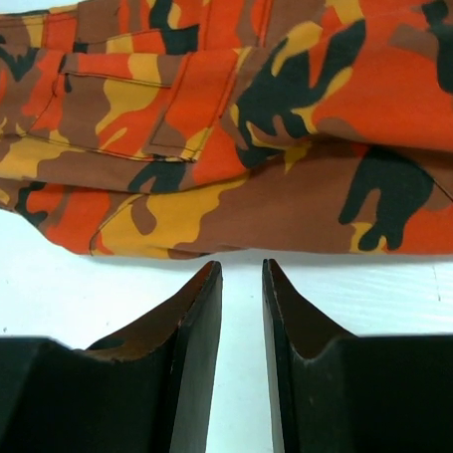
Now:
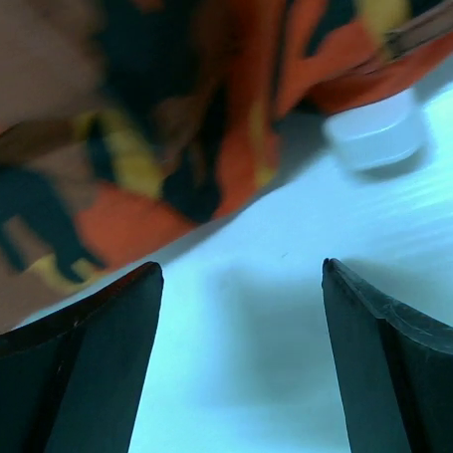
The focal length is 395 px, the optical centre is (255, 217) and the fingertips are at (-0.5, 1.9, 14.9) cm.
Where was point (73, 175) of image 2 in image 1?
[447, 188]
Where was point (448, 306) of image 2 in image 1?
out of view
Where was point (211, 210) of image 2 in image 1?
out of view
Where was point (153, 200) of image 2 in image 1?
out of view
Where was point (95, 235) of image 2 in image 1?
[411, 227]
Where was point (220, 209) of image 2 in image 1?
out of view
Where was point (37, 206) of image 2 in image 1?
[403, 192]
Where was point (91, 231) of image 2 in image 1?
[413, 224]
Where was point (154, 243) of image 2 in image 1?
[432, 250]
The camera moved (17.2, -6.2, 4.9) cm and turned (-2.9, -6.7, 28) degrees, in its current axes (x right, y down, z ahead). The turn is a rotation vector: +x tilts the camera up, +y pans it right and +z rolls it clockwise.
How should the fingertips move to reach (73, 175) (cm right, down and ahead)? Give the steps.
In image 1: (447, 188)
Lens distortion: small
Without the rotation = (447, 188) rotated by (2.9, 6.7, -28) degrees = (464, 61)
Shift in x = 464 - 73 = 391 px
Pixels from centre = 464 - 255 = 209 px
Depth = (focal length · move right - pixels from centre · move ahead) / shift = (395 · 17.2 - 209 · 4.9) / 391 = (6794 - 1024.1) / 391 = 5769.9 / 391 = 14.8 cm
Right of the camera = (x - centre x) · depth / focal length = (73 - 255) · 14.8 / 395 = -6.8 cm
Down from the camera = (y - centre y) · depth / focal length = (175 - 217) · 14.8 / 395 = -1.6 cm
Offset = (right, down, depth) - fingertips = (-6.8, -1.6, 14.8) - (-0.5, 1.9, 14.9) = (-6.3, -3.5, -0.1) cm
Would closing now pinch that exact spot? no
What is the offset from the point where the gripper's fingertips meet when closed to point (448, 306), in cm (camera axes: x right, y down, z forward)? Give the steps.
In image 1: out of view, so can't triangulate
Depth ≈ 14.9 cm
Right of the camera = (x - centre x) · depth / focal length = (448 - 255) · 14.9 / 395 = 7.3 cm
Down from the camera = (y - centre y) · depth / focal length = (306 - 217) · 14.9 / 395 = 3.4 cm
Offset = (right, down, depth) - fingertips = (7.3, 3.4, 14.9) - (-0.5, 1.9, 14.9) = (7.8, 1.5, 0.0) cm
Would closing now pinch that exact spot? no
